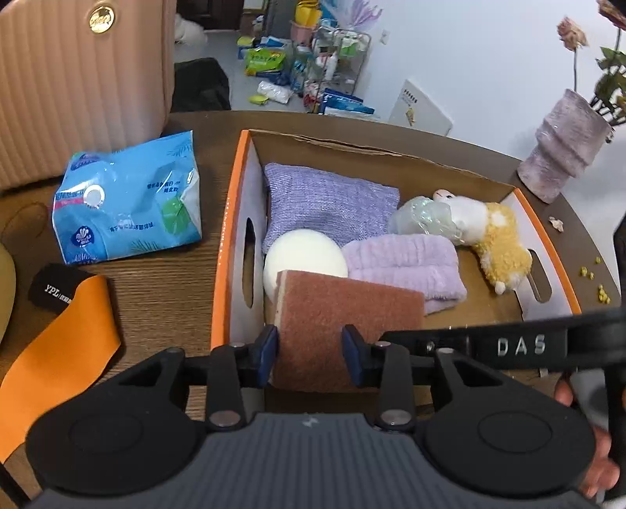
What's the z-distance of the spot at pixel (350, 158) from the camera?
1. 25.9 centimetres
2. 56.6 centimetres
1.
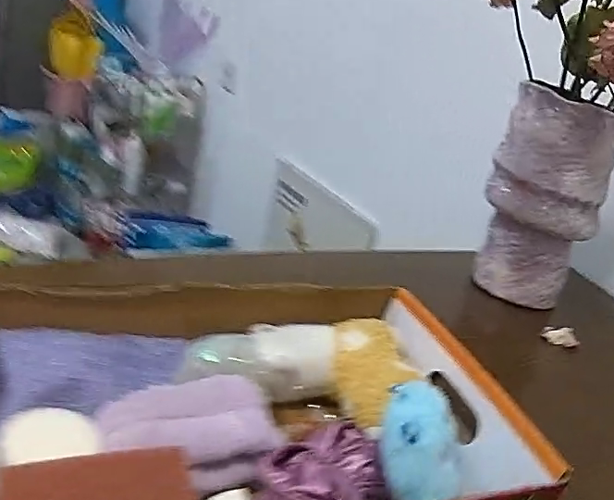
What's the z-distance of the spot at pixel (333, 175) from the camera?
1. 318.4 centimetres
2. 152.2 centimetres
2.
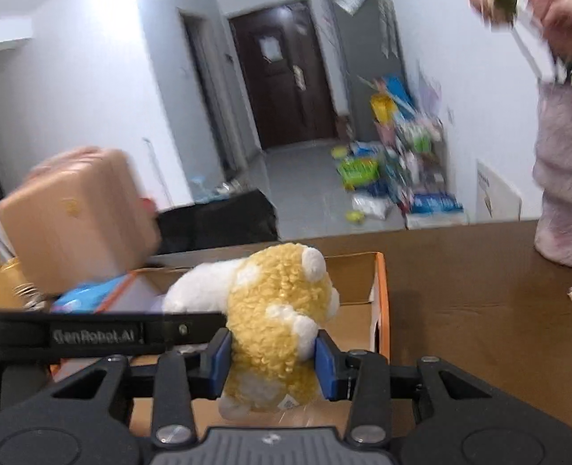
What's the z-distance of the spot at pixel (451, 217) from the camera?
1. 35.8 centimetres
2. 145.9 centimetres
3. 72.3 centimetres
2.
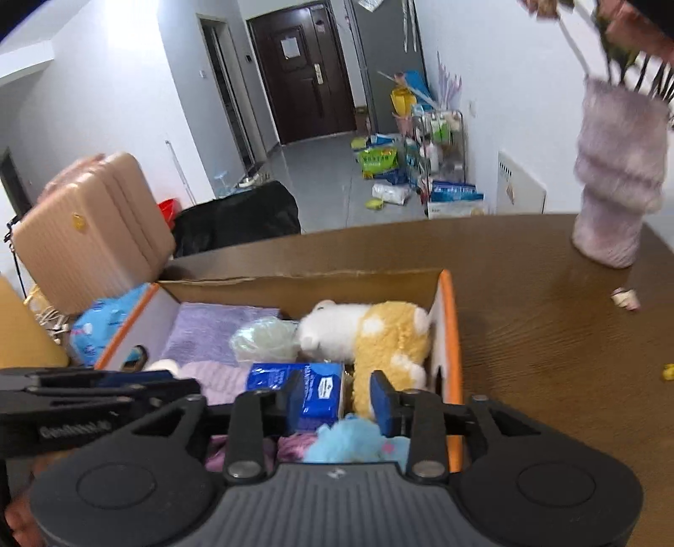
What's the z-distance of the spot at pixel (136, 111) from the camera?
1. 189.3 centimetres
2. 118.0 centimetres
1.
